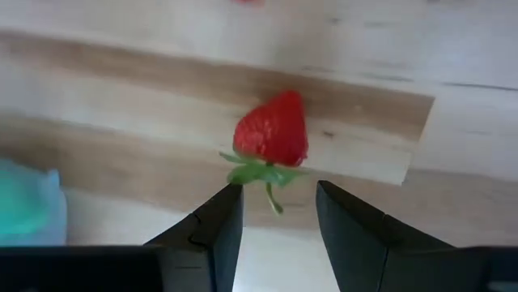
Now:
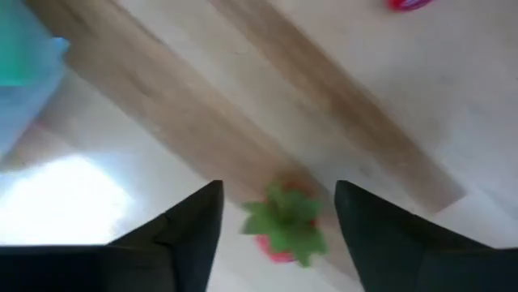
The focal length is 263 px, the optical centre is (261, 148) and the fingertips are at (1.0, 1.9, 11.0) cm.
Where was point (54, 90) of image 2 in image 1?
[68, 212]
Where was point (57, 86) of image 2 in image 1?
[66, 207]
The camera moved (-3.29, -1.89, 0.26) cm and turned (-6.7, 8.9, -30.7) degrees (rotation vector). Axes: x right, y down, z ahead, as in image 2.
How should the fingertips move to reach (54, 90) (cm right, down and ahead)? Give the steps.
Match in image 1: (68, 212)
Lens distortion: small
With the camera's turn undone = (68, 212) rotated by (6.7, -8.9, 30.7) degrees = (-1, 54)
Shift in x = -1 - 54 = -55 px
Pixels from centre = -1 - 261 = -262 px
Depth = (focal length * move right - pixels from centre * move ahead) / shift = (263 * (-3.29) - (-262) * 0.26) / (-55) = (-865.27 - (-68.12)) / (-55) = -797.15 / (-55) = 14.5 cm
Right of the camera: about -11.6 cm
Down from the camera: about -3.2 cm
Offset = (right, down, depth) - fingertips = (-11.6, -3.2, 14.5) - (1.0, 1.9, 11.0) = (-12.6, -5.1, 3.5) cm
Between the fingers? no
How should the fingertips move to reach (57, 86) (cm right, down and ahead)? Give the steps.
Match in image 1: (66, 207)
Lens distortion: small
With the camera's turn undone = (66, 207) rotated by (6.7, -8.9, 30.7) degrees = (-1, 48)
Shift in x = -1 - 57 = -58 px
Pixels from centre = -1 - 261 = -262 px
Depth = (focal length * move right - pixels from centre * move ahead) / shift = (263 * (-3.29) - (-262) * 0.26) / (-58) = (-865.27 - (-68.12)) / (-58) = -797.15 / (-58) = 13.7 cm
Right of the camera: about -10.8 cm
Down from the camera: about -3.3 cm
Offset = (right, down, depth) - fingertips = (-10.8, -3.3, 13.7) - (1.0, 1.9, 11.0) = (-11.8, -5.2, 2.7) cm
Between the fingers? no
